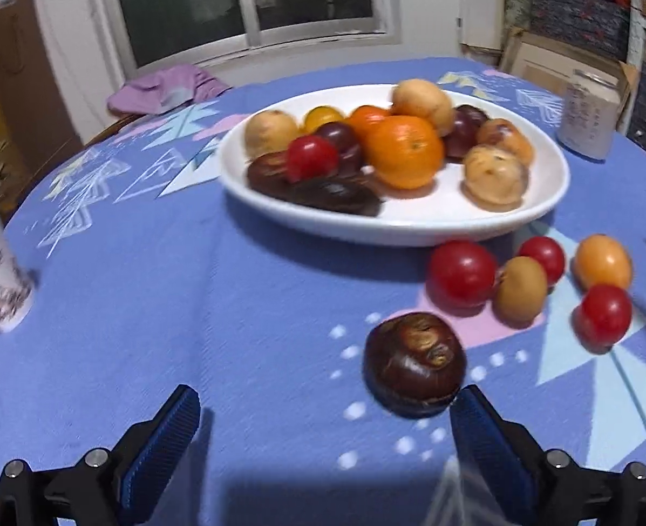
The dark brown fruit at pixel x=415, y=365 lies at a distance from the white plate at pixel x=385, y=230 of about 58 mm.
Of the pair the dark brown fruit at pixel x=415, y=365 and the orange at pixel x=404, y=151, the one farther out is the orange.
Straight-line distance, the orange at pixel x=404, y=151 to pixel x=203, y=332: 146 mm.
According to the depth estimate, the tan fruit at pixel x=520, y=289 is 126 mm from the camera.
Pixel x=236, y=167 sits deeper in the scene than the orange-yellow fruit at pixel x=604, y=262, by 94 mm.
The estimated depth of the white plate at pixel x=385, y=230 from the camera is 137 mm.
